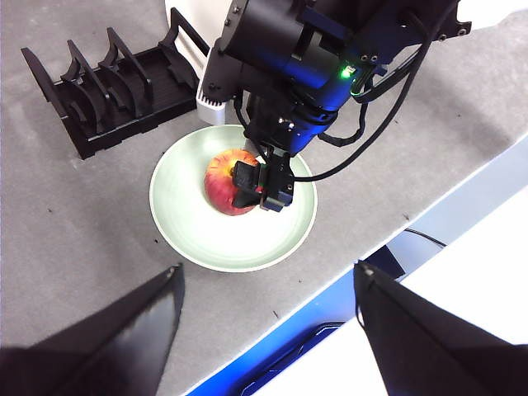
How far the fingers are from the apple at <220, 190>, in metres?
Distance is 0.279 m.

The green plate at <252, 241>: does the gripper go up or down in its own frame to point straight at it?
Shift down.

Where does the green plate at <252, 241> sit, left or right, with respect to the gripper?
Left, as far as I can tell.

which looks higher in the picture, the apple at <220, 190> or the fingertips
In the picture, the apple at <220, 190> appears higher than the fingertips.

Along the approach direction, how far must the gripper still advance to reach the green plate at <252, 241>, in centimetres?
28.1 cm in the pointing direction.

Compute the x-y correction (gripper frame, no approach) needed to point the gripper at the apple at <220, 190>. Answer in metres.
Shift 0.053 m left and 0.061 m down.

